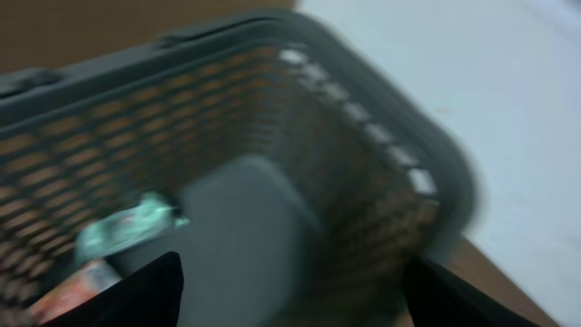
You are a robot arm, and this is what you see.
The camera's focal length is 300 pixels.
Is the point at column 459, row 142 out past 24 cm from the camera? Answer yes or no. -> Yes
How far from the point at column 214, row 158 is the point at column 285, row 205 (cm)? -> Just about 13.6 cm.
What's the camera's distance to the point at column 214, row 158 (cm)? -> Approximately 45.1 cm.
Q: distance between the point at column 470, row 251 and the point at column 263, row 72 (cm)? -> They're about 50.9 cm apart.
Tell me if the point at column 285, row 205 is farther away than the point at column 470, row 251. Answer yes or no. -> No
does the point at column 265, row 264 sit further than 70 cm away from the lens
Answer yes or no. -> No
